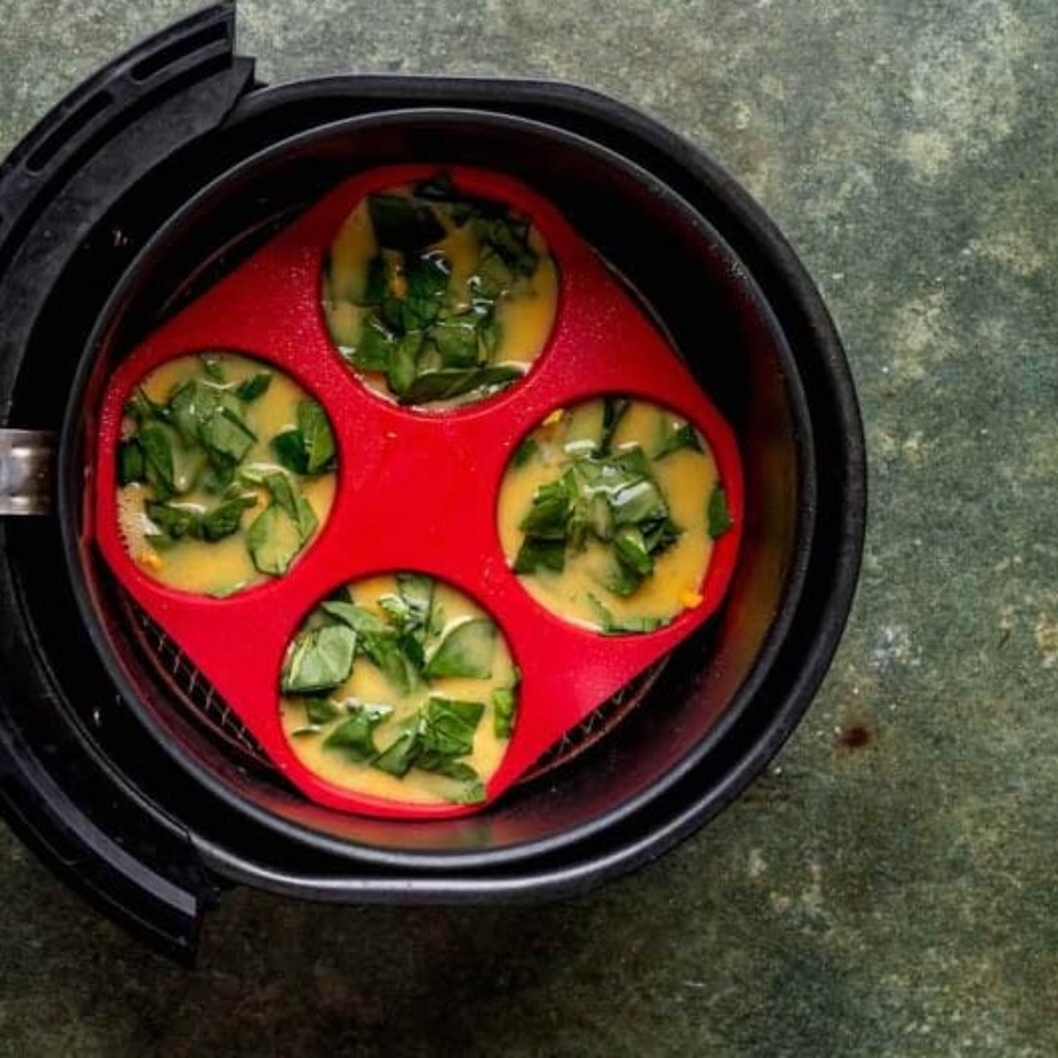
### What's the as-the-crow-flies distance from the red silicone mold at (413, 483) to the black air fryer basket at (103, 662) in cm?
Around 11.3 centimetres, point to point.

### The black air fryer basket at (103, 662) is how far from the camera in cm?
Close to 66.8 centimetres.

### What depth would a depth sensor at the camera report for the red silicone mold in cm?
It's roughly 72.4 centimetres from the lens.

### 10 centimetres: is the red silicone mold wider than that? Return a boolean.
True

